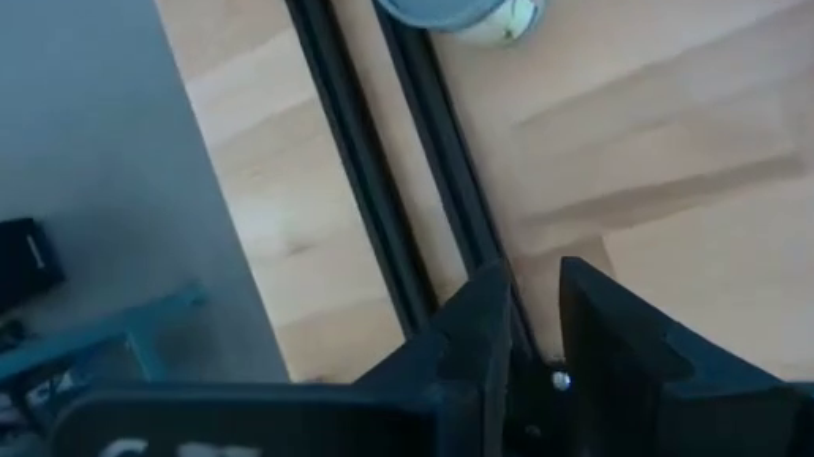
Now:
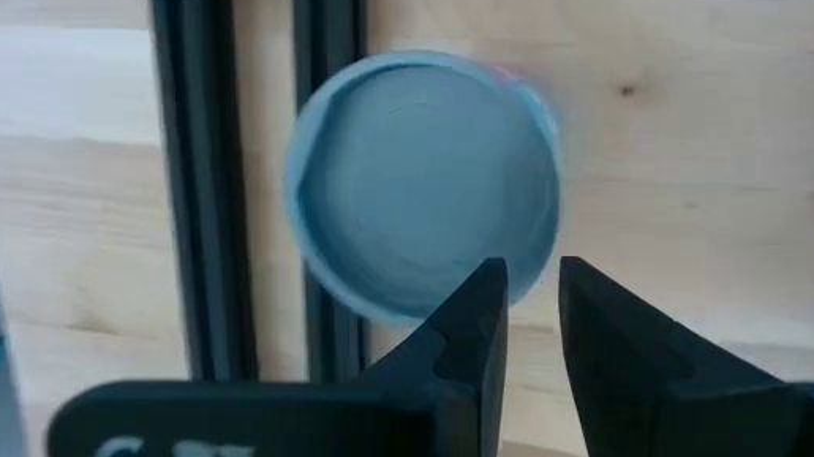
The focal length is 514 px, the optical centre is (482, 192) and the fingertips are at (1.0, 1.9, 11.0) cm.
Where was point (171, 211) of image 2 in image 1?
[331, 135]
